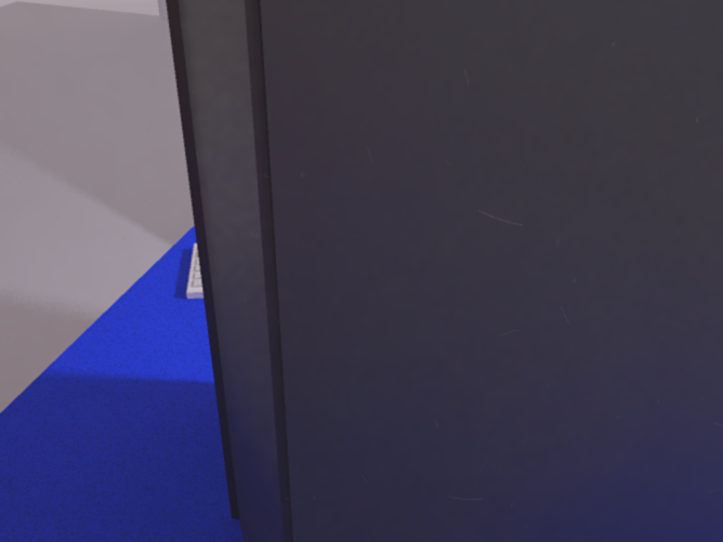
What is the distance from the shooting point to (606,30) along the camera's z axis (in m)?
0.296

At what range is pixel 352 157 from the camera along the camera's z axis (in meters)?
0.289

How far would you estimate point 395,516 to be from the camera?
41.9cm

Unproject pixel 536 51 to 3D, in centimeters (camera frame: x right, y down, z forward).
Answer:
(6.9, -8.6, 29.1)

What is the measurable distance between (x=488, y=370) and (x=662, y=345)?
0.110 meters

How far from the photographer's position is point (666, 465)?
48.5cm

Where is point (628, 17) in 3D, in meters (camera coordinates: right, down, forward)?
(0.107, -0.101, 0.296)

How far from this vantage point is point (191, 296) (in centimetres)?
103.6

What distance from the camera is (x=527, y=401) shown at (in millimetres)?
404

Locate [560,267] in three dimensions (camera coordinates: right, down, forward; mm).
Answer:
(95, -2, 358)

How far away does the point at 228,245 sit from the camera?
41.4 cm

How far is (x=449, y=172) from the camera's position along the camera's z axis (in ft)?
1.010

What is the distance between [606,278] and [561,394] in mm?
75

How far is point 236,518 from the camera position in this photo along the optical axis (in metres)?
0.729
